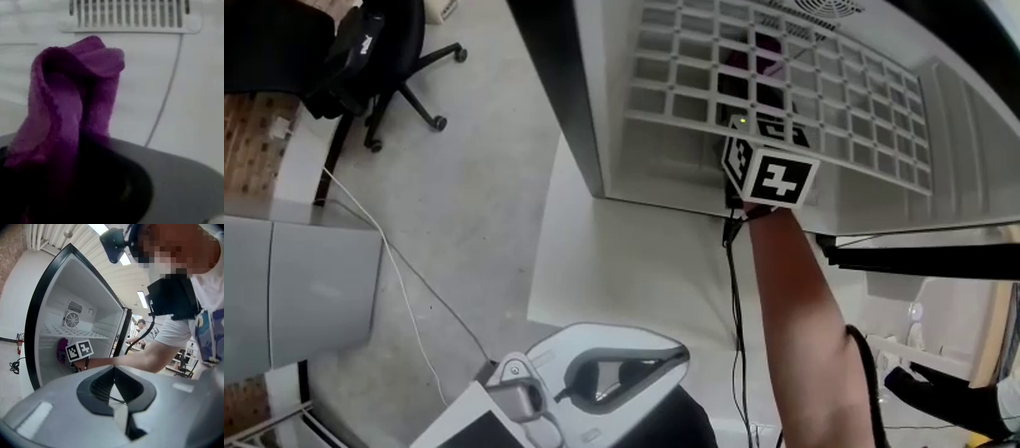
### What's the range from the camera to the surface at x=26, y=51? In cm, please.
About 10.2 centimetres from the camera.

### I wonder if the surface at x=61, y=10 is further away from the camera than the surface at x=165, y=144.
no

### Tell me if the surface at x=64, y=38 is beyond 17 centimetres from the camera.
no

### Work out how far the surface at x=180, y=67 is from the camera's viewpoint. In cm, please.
That's 10.3 centimetres.

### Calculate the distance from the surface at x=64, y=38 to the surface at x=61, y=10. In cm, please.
The distance is about 2.3 centimetres.

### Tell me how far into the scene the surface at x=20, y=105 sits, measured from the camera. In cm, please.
Depth: 12.3 centimetres.

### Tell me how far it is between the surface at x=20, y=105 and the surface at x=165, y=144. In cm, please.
Approximately 12.9 centimetres.

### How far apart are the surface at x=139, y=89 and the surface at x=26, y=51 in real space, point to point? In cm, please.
roughly 9.7 centimetres

